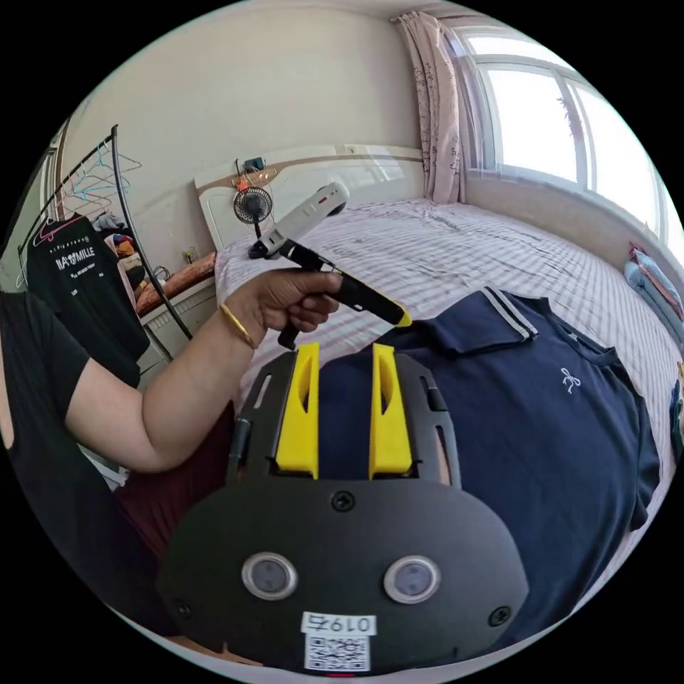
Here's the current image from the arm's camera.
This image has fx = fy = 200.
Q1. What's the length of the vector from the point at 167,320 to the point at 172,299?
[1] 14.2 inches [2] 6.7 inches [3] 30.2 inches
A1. [2]

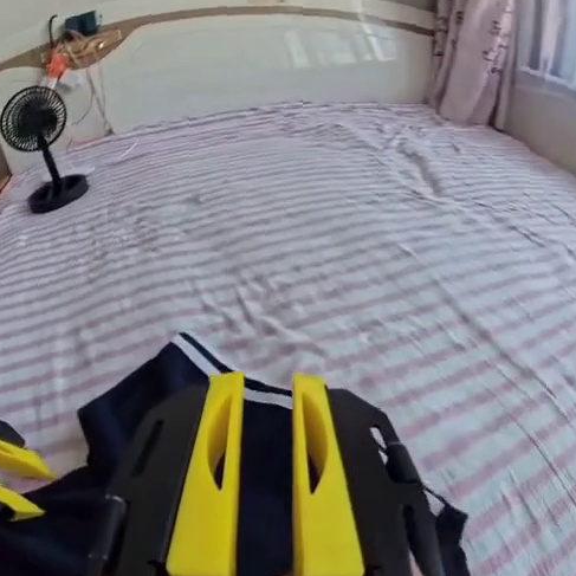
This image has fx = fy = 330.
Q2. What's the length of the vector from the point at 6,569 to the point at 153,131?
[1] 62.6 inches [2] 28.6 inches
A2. [1]

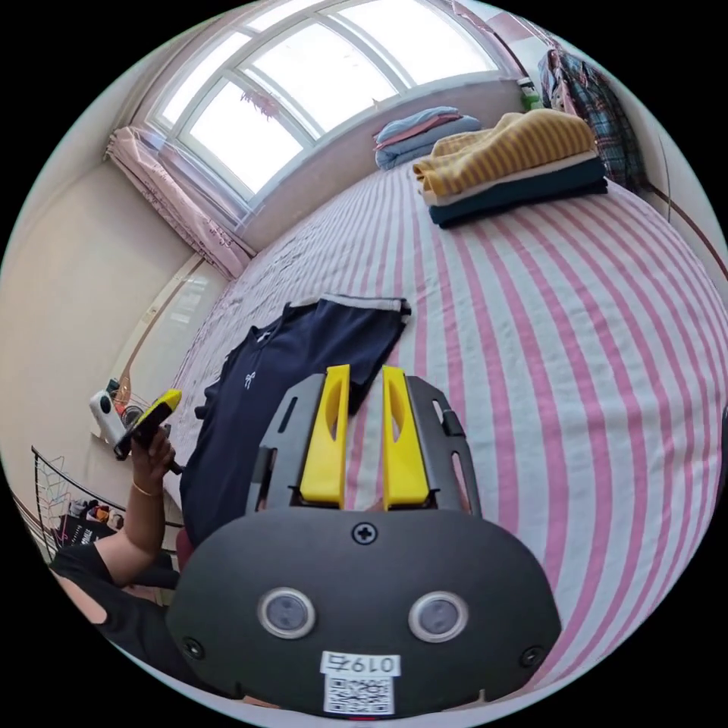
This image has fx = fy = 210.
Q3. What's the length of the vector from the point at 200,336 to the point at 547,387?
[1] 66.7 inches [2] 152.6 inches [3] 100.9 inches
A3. [3]

